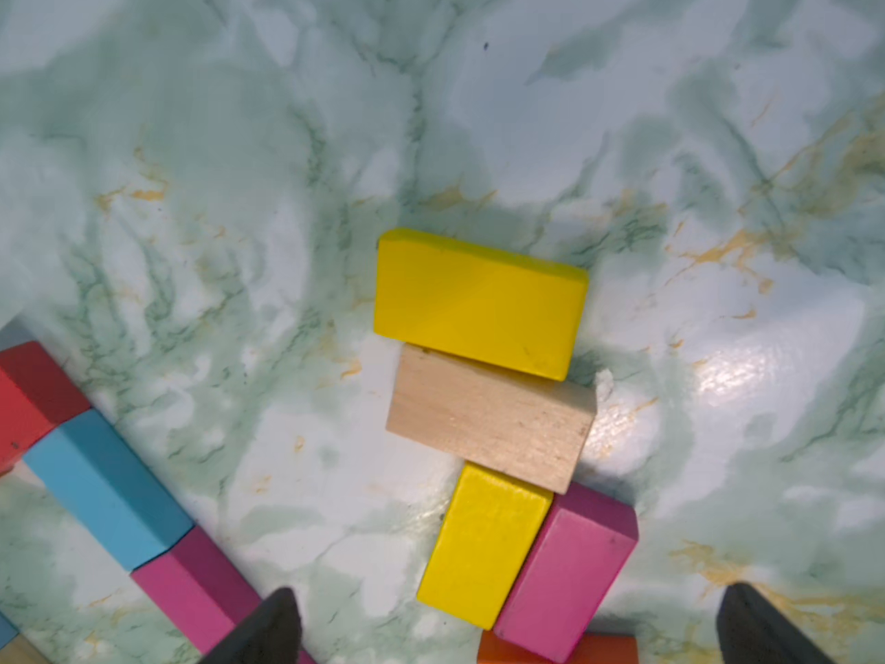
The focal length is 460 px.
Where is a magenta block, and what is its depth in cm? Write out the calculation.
Position in the image: (584, 544)
Endpoints: (533, 652), (607, 497)
Span in pixels = sqrt((607 - 533)^2 + (652 - 497)^2) = 172 px
True span ≈ 6.1 cm
Depth = focal length * true span / span in pixels = 460 * 6.1 / 172 = 16.3 cm
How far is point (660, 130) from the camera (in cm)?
12.0
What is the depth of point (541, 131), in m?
0.124
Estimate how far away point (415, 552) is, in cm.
17.8
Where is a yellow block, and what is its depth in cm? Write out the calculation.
Position in the image: (465, 300)
Endpoints: (377, 279), (578, 326)
Span in pixels = sqrt((578 - 377)^2 + (326 - 279)^2) = 206 px
True span ≈ 5.7 cm
Depth = focal length * true span / span in pixels = 460 * 5.7 / 206 = 12.7 cm
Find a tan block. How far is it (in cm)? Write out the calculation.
Position in the image: (506, 418)
Endpoints: (395, 381), (583, 444)
Span in pixels = sqrt((583 - 395)^2 + (444 - 381)^2) = 198 px
True span ≈ 5.9 cm
Depth = focal length * true span / span in pixels = 460 * 5.9 / 198 = 13.7 cm
